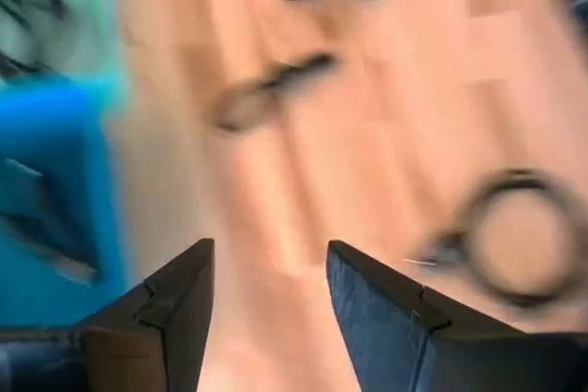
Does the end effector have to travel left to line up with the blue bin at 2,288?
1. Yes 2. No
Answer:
1.
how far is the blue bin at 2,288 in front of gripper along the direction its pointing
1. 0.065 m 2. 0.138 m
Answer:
2.
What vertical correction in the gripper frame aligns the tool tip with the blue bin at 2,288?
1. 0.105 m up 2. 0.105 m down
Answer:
2.
